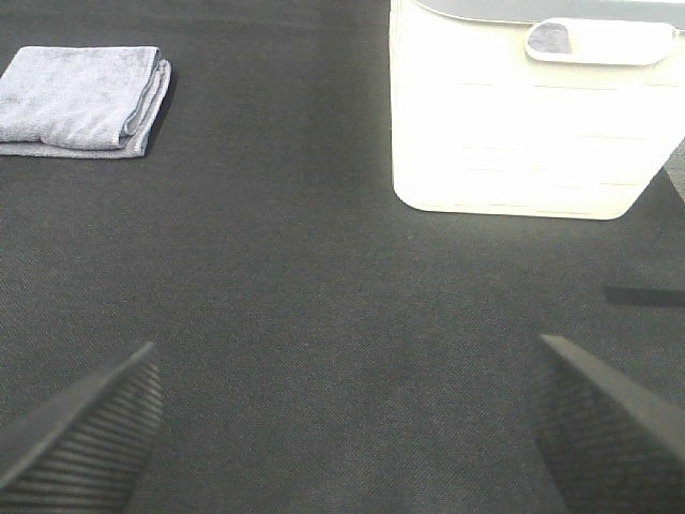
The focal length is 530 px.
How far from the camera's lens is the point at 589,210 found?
46.4 centimetres

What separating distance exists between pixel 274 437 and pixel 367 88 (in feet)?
1.299

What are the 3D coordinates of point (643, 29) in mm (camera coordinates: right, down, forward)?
(191, -132, 342)

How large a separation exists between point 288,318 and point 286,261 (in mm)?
54

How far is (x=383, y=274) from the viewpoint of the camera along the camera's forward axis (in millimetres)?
438

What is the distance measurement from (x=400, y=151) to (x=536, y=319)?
17.3cm

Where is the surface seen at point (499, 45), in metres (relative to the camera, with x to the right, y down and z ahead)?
(0.099, -0.122, 0.342)

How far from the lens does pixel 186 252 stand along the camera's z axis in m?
0.446

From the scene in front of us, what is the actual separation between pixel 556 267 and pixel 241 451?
0.286m

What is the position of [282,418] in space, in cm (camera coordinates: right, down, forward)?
(-4.1, 12.0, 36.0)

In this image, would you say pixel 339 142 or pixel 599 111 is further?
pixel 339 142

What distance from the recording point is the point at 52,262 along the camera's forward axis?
43.6 cm

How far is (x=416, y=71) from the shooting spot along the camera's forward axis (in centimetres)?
37.2

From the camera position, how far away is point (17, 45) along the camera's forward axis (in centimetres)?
63.2

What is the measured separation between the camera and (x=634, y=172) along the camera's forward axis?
1.390 feet

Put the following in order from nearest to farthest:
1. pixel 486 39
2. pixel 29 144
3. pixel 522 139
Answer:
pixel 486 39
pixel 522 139
pixel 29 144

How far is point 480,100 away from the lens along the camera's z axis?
37.7 centimetres

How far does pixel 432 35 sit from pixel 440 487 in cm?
28.4

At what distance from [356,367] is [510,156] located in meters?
0.200

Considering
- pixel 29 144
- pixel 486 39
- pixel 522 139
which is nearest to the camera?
pixel 486 39

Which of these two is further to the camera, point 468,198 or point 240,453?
point 468,198

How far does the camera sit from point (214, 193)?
49.1 cm

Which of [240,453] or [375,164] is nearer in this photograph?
[240,453]
